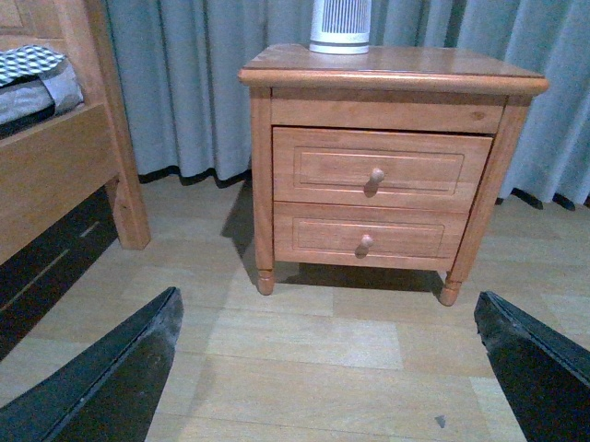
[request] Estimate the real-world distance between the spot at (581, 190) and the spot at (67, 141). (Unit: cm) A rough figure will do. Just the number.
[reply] 137
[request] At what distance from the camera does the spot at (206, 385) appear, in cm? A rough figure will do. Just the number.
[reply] 64
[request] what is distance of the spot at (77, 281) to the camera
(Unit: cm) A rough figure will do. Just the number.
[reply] 87
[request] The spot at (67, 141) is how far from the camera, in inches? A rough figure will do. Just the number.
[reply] 26
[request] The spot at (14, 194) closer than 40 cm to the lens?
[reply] No.
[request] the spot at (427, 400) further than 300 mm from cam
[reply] Yes.
